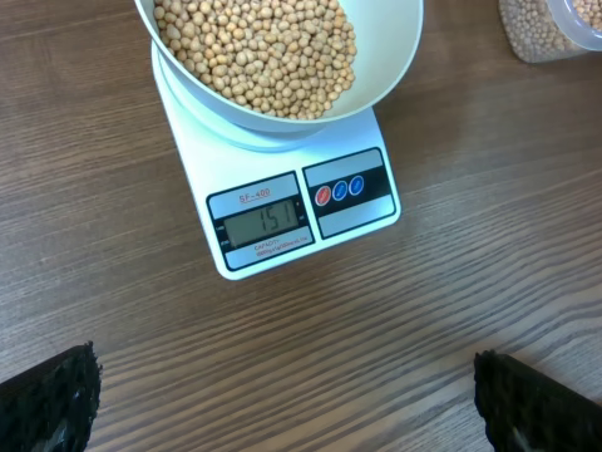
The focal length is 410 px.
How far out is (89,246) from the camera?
0.272 m

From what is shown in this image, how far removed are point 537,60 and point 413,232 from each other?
8.46 inches

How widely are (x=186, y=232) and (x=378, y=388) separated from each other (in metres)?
0.191

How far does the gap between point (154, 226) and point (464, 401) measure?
287 millimetres

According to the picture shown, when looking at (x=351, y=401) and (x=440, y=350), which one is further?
(x=440, y=350)

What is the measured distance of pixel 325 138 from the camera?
1.002 ft

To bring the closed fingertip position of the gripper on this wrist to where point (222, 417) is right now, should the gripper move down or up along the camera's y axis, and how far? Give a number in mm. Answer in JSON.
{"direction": "down", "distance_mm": 101}

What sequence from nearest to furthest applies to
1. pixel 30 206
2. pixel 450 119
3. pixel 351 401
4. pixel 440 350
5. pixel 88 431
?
1. pixel 88 431
2. pixel 30 206
3. pixel 351 401
4. pixel 440 350
5. pixel 450 119

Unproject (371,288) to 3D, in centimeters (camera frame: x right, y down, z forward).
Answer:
(5.7, 5.0, 32.8)

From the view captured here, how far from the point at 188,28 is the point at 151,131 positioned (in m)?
0.083

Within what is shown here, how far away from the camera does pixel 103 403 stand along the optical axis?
264 mm

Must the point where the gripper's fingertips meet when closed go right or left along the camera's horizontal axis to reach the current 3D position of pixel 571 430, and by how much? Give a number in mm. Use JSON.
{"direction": "right", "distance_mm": 47}

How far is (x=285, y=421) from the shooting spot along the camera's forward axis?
297mm

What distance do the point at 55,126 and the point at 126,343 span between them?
0.509ft

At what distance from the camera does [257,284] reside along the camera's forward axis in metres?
0.302

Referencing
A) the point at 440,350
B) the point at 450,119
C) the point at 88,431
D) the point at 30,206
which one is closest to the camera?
the point at 88,431

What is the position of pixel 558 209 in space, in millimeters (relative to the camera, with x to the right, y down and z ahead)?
(249, -16, 393)

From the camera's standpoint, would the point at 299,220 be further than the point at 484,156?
No

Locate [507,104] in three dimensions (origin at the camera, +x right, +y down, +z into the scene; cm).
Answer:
(19.7, -11.6, 38.9)

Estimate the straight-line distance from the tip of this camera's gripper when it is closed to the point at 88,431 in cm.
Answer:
4.9

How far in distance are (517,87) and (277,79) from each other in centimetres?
26.5

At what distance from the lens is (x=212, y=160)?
280 mm

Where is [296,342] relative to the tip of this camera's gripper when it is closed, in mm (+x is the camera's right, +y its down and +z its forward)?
(-2, 53, 211)

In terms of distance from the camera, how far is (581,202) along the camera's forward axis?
1.320ft

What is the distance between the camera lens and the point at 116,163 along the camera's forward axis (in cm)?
28.3

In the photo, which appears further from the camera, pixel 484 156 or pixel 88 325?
pixel 484 156

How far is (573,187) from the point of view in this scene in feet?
1.319
